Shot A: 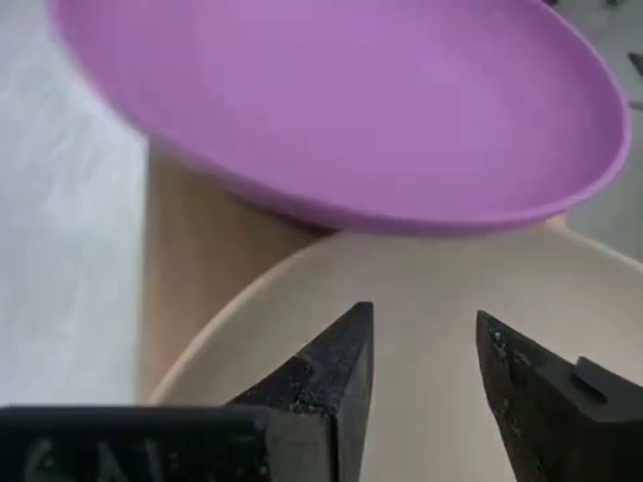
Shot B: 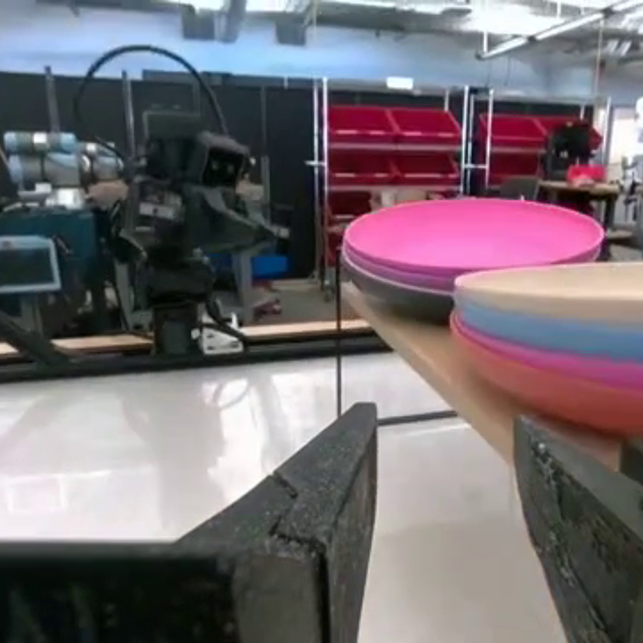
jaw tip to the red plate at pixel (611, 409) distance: 125 mm
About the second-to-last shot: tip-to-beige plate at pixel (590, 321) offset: right: 82 mm, then down: 42 mm, then forward: 68 mm
